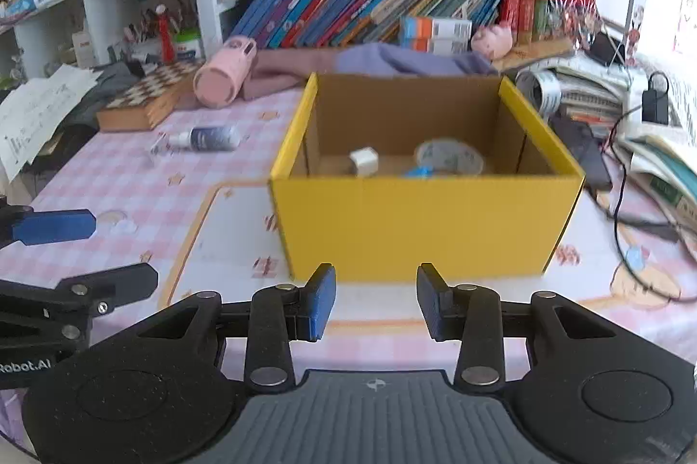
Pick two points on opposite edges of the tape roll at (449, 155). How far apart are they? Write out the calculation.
Actual span ≈ 8.0 cm
Edges: (415, 156), (483, 157)
Apparent span = √((483 − 415)² + (157 − 156)²) = 68 px
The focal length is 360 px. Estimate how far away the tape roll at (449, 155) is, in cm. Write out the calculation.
Depth = focal length × actual span ÷ apparent span = 360 × 8.0 ÷ 68 = 42.4 cm
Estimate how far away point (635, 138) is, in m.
0.47
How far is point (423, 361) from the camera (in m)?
0.26
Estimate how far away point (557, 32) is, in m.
0.67
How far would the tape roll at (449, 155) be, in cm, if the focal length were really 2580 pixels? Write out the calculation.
Depth = focal length × actual span ÷ apparent span = 2580 × 8.0 ÷ 68 = 303.5 cm
